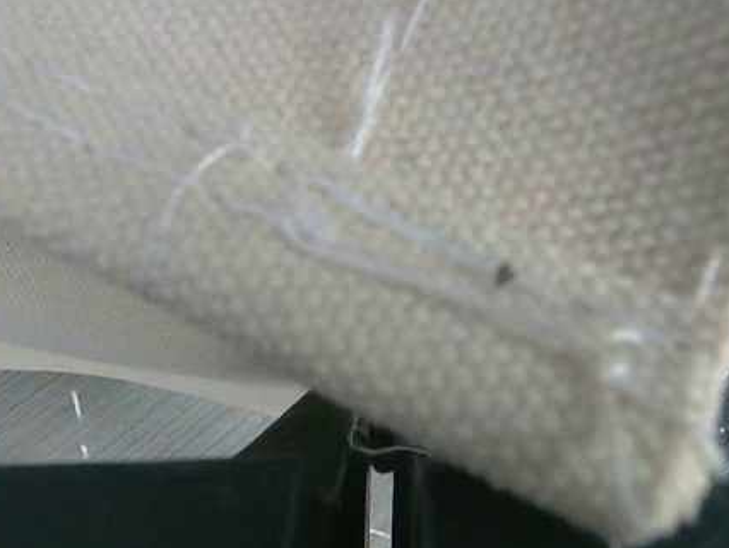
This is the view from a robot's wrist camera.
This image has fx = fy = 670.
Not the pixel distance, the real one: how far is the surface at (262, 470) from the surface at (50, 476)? Around 1 centimeter.
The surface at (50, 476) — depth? Looks like 4 centimeters.
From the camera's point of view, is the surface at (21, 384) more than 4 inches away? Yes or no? yes
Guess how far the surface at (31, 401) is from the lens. Roughly 22 centimeters from the viewpoint.
